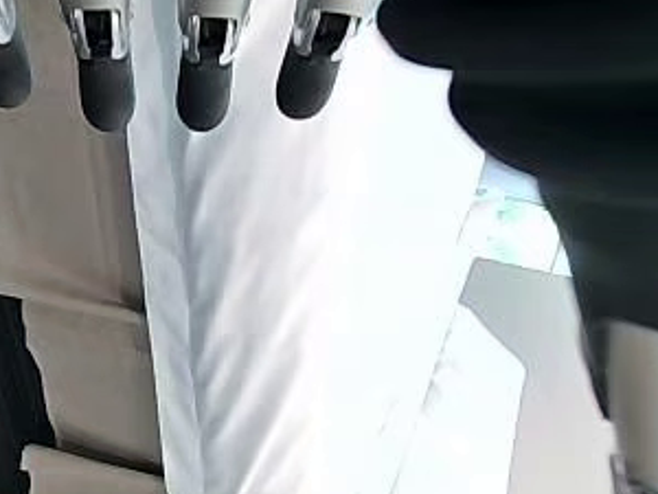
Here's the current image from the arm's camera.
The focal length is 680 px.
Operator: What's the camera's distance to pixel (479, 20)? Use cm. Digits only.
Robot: 7.4
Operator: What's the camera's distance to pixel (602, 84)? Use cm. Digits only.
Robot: 7.5
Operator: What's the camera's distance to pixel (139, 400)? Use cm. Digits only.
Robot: 71.2
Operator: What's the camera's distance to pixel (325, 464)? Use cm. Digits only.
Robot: 71.2
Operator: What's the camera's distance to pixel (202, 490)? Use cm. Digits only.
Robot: 70.9
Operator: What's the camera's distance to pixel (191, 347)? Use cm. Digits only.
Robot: 60.5
